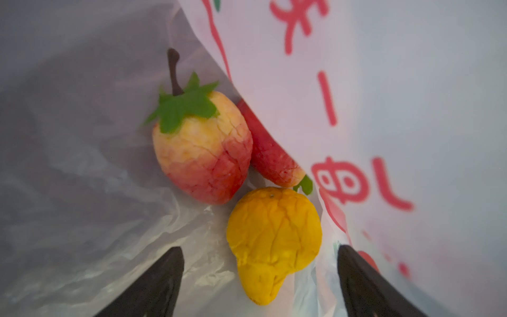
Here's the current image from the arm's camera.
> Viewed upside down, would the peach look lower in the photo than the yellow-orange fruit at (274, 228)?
yes
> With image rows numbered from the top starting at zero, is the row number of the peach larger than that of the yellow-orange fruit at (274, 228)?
no
